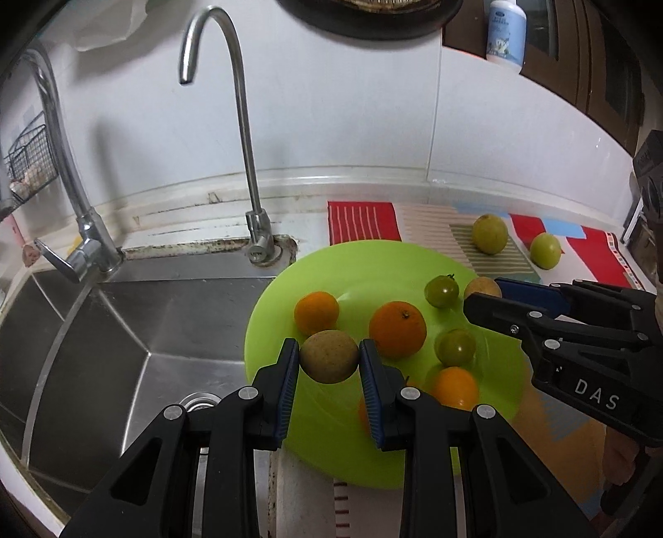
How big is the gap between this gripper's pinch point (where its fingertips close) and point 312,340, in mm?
18

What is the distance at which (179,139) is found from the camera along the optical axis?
0.870 ft

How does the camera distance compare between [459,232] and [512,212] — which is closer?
[459,232]

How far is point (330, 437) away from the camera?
4.97 inches

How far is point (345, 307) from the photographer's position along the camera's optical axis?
211mm

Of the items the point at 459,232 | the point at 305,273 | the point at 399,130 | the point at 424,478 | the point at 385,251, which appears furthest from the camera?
the point at 459,232

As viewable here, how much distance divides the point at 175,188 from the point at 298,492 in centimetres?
39.7

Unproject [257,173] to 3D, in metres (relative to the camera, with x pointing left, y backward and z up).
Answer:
(0.096, -0.314, 0.146)

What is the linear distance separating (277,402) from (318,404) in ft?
0.260

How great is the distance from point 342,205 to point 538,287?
252mm

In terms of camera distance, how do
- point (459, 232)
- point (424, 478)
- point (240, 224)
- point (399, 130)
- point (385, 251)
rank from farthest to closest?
point (240, 224) → point (459, 232) → point (399, 130) → point (385, 251) → point (424, 478)

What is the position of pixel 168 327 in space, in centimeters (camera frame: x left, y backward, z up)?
(25.1, -33.9, -7.2)

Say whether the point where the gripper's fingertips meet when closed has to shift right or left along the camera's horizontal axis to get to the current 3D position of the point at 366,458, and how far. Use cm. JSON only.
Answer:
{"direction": "right", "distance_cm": 2.1}

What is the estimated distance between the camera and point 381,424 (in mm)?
69

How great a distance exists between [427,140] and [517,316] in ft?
0.913

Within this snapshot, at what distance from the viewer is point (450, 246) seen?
0.282 meters

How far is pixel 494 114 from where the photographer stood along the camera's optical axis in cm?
24.1

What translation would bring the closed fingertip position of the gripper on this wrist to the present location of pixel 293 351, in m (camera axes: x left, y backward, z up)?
(0.015, 0.021, 0.004)

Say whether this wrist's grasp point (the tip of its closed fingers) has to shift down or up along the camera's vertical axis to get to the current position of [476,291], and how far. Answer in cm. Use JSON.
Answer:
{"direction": "up", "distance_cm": 2.9}

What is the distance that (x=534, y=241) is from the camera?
0.257m

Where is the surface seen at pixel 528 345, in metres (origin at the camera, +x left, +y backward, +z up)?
(-0.085, -0.081, -0.027)

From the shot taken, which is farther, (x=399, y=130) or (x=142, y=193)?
(x=142, y=193)

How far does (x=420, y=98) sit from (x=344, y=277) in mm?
247

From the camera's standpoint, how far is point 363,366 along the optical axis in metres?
0.105

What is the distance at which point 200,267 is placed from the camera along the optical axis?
286 mm

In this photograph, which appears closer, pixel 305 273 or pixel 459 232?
pixel 305 273

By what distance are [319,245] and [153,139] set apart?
0.949ft
